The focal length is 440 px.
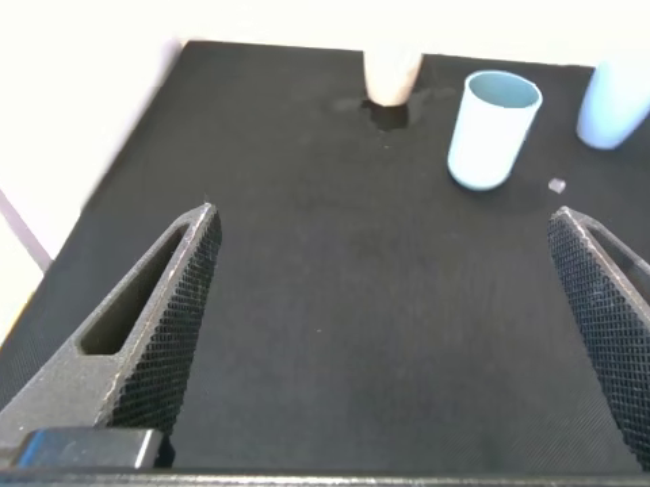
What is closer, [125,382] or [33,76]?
[125,382]

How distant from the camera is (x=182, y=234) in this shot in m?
0.108

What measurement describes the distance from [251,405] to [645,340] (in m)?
0.268

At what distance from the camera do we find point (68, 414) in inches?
2.62

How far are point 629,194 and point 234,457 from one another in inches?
18.04

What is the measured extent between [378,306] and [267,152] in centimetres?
23.5

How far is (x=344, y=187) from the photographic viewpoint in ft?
1.499

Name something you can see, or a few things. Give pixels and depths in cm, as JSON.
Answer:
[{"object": "teal-green cup", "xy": [493, 125], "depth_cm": 38.6}, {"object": "beige cup", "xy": [393, 75], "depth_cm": 52.2}]

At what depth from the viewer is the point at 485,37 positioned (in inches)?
25.32

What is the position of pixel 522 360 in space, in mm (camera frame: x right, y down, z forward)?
(149, 89, 324)

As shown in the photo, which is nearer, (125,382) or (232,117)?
(125,382)

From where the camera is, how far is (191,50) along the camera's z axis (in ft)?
2.210

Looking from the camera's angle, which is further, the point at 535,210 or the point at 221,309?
the point at 535,210

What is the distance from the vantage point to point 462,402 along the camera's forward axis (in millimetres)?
303

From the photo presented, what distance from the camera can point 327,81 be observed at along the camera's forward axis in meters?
0.609

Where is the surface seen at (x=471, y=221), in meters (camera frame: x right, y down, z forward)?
(0.145, -0.022, 0.423)

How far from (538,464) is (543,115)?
17.21 inches

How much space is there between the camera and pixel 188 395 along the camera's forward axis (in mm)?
309
